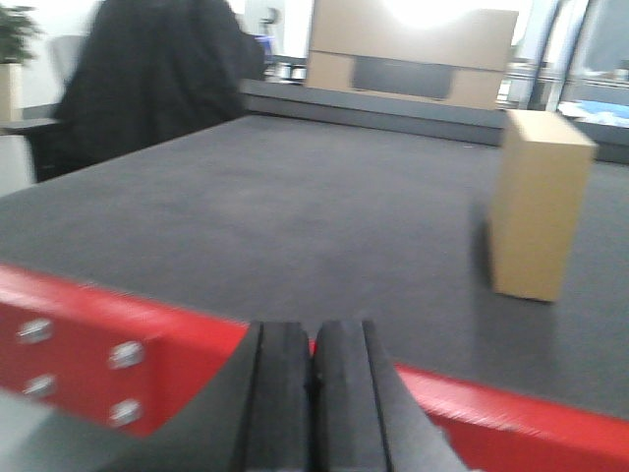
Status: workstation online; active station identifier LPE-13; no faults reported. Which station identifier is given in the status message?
LPE-13
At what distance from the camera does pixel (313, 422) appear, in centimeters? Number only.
8.5
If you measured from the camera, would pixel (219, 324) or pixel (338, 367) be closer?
pixel (338, 367)
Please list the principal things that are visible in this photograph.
A dark tabletop with a red edge, a tan box, silver bolts, dark gripper fingers, a large brown cardboard-like object, a dark draped item and part of a plant are visible.
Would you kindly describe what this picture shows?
The picture shows a dark gripper in front of a grey work surface with a red, bolted edge, on which a tan box stands upright, with a blurred indoor background.
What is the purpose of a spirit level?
A spirit level is used to check whether a surface is exactly horizontal or vertical.
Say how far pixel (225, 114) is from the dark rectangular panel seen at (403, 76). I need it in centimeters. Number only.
47.9
